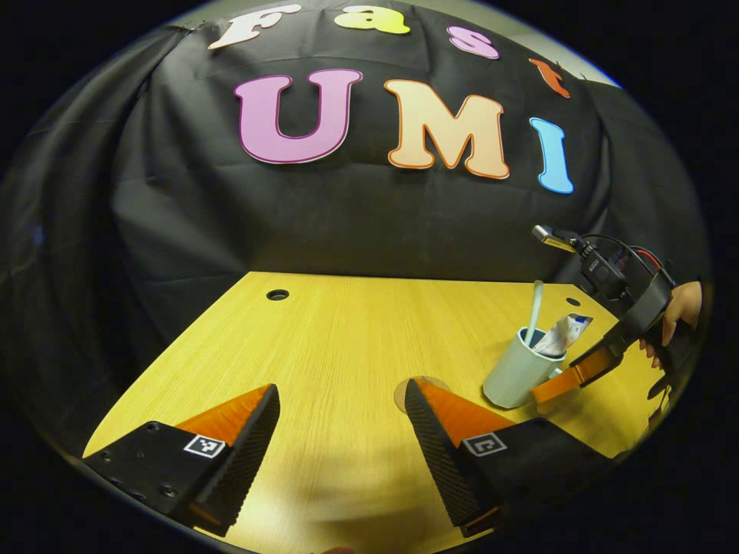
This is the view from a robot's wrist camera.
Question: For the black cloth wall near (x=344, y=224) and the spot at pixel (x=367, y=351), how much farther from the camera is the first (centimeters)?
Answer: 20.8 centimeters

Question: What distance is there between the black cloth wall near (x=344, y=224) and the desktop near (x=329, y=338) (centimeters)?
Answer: 32.7 centimeters

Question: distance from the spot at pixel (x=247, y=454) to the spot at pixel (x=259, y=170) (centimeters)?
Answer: 60.3 centimeters

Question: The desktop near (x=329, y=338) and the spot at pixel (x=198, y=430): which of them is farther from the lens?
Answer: the desktop near (x=329, y=338)

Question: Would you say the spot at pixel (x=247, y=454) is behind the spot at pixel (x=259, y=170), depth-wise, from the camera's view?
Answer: no

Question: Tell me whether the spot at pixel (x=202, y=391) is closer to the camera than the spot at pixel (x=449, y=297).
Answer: yes

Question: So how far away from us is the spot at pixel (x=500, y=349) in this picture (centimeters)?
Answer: 39.5 centimeters

